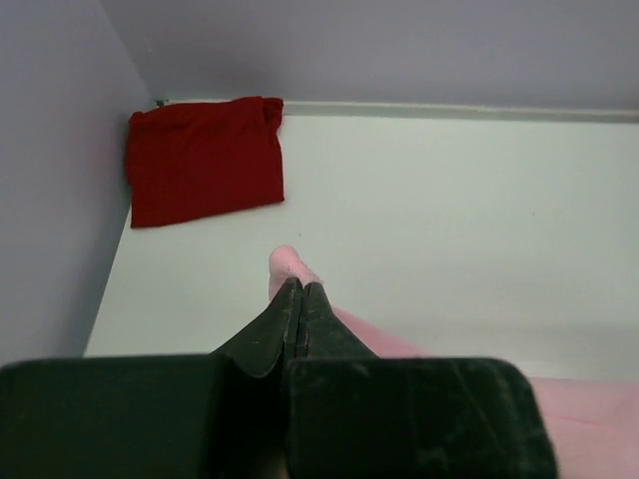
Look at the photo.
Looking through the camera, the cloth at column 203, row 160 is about 634 mm away.
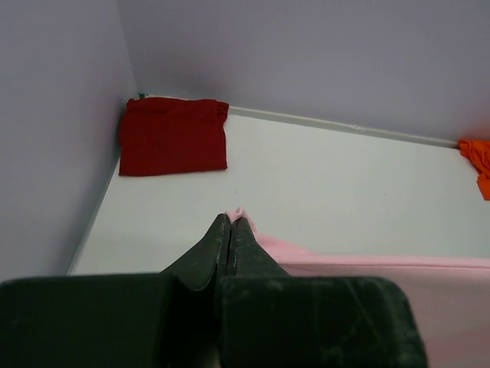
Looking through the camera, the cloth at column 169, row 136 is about 713 mm away.
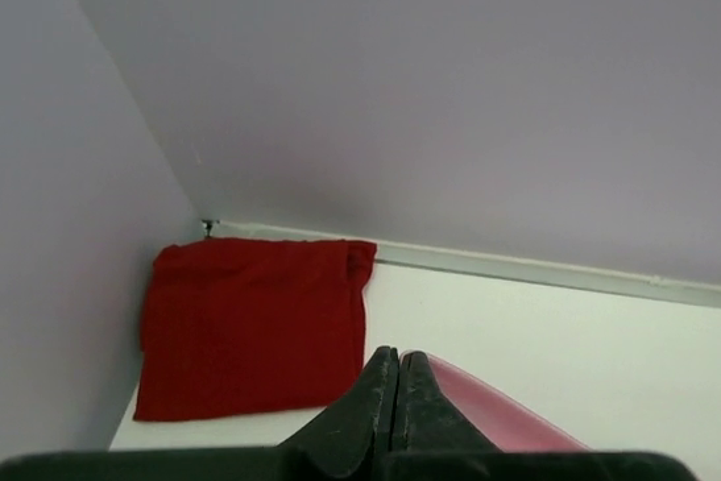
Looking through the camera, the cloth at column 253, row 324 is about 580 mm away.
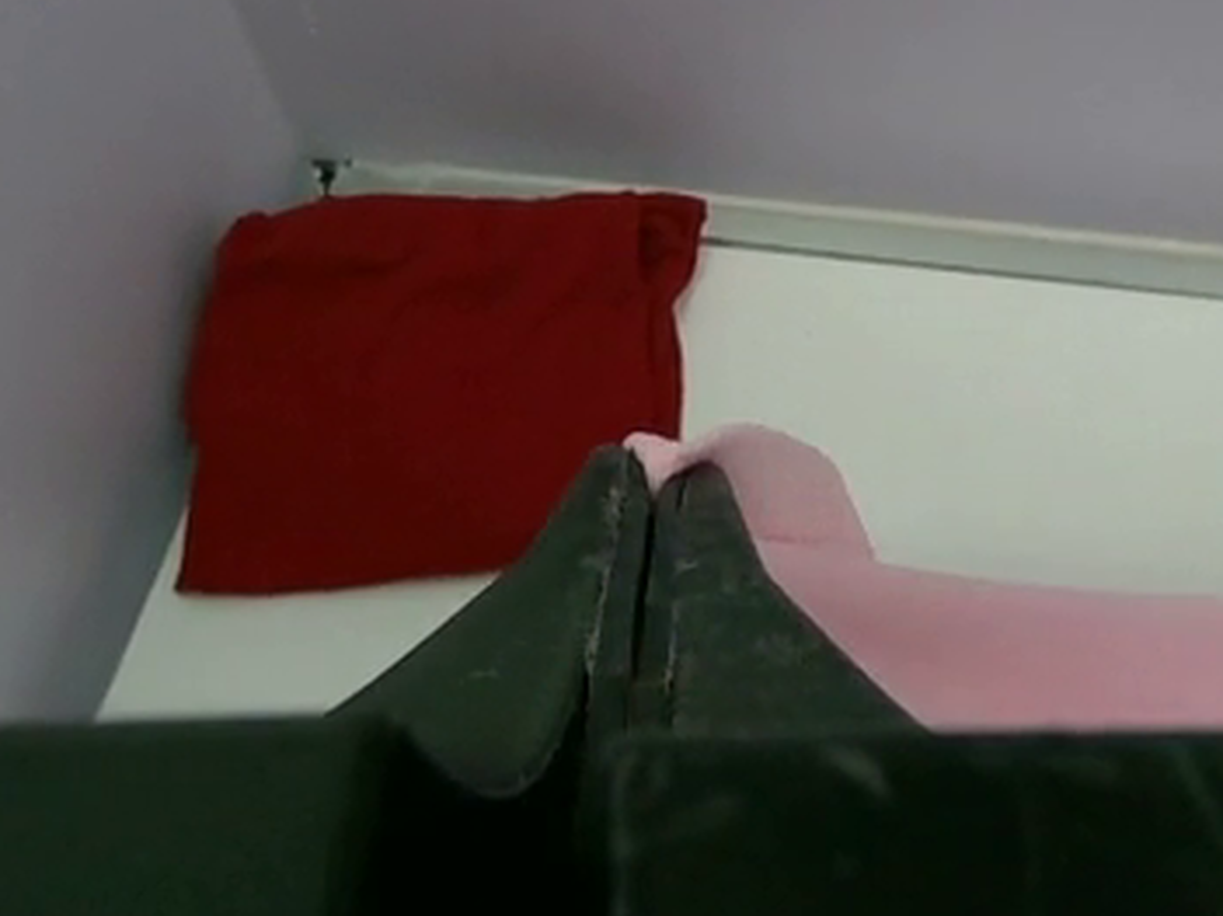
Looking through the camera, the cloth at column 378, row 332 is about 700 mm away.
